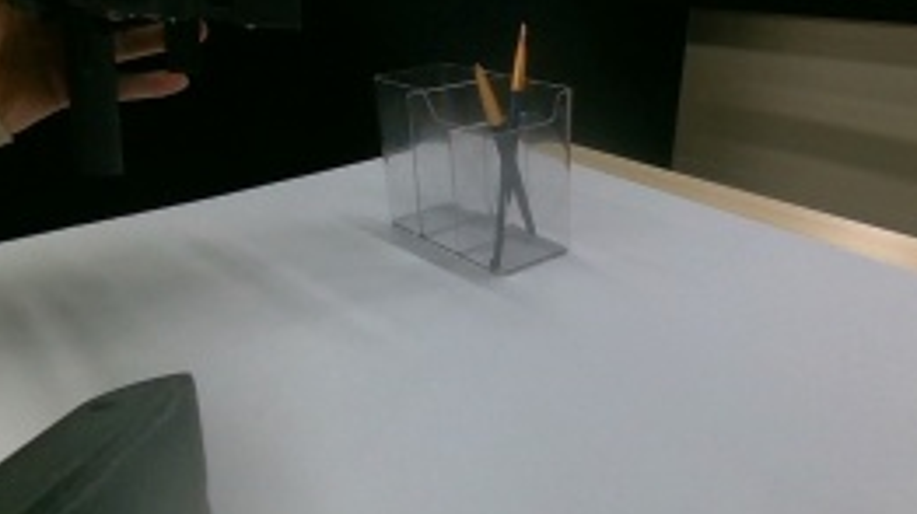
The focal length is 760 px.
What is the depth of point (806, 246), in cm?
47.0
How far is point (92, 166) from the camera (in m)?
0.403
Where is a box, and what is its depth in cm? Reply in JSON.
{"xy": [477, 176], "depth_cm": 43.3}
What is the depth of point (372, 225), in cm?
53.4
